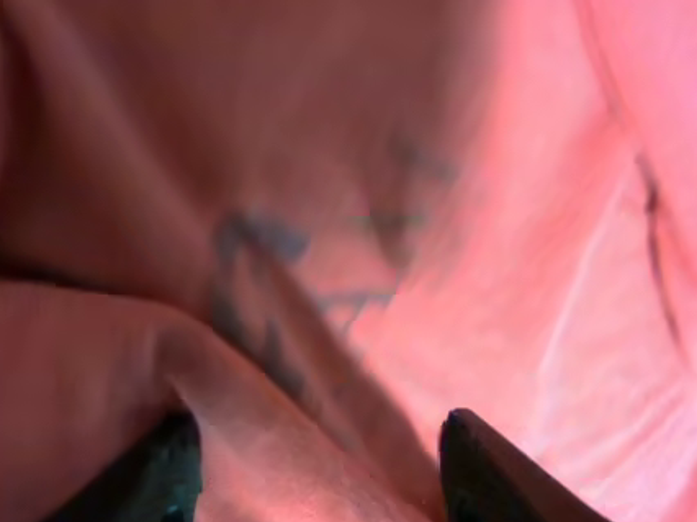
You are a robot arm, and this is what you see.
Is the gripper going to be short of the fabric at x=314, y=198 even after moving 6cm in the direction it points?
no

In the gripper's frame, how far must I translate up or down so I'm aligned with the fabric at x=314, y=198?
up by 3.4cm

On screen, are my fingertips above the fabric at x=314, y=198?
no

